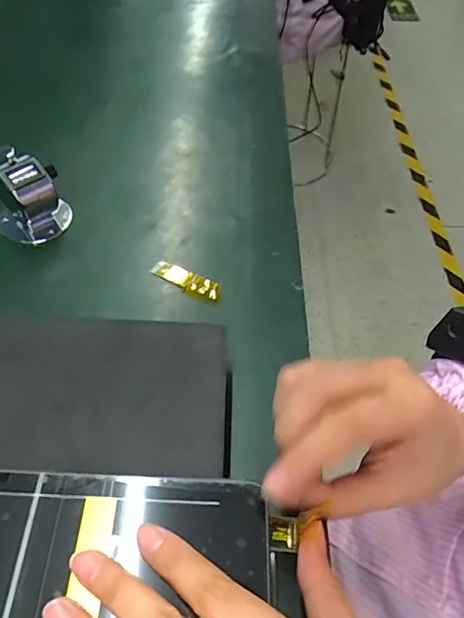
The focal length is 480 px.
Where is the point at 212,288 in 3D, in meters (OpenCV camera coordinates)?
(-0.014, -0.014, 0.342)

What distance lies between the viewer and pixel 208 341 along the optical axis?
0.280 meters

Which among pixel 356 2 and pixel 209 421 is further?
pixel 356 2

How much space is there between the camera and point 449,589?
0.306 metres

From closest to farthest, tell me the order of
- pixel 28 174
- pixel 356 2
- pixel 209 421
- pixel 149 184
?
pixel 209 421, pixel 28 174, pixel 149 184, pixel 356 2

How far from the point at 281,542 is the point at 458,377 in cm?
14.4

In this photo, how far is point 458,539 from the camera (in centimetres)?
32.2

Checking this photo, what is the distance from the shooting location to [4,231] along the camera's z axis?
1.204 ft

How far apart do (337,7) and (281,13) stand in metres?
0.148

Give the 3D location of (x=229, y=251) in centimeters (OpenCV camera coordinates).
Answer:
(-0.2, -4.5, 37.3)

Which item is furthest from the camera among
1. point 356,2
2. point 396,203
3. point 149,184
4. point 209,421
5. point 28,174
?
point 396,203

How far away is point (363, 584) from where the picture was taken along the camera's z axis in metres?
0.335

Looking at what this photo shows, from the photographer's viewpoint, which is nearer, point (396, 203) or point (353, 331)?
point (353, 331)

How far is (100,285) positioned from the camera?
13.95 inches

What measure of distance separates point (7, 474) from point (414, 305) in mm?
1258

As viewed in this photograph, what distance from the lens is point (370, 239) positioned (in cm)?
149.6

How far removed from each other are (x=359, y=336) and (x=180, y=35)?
2.737ft

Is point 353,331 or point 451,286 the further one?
point 451,286

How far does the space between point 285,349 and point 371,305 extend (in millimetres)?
1059

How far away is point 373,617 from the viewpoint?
1.032 feet

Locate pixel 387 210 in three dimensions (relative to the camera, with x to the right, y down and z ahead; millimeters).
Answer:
(508, -323, 1581)

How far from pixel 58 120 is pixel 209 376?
1.096 feet

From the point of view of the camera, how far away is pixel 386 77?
6.698ft
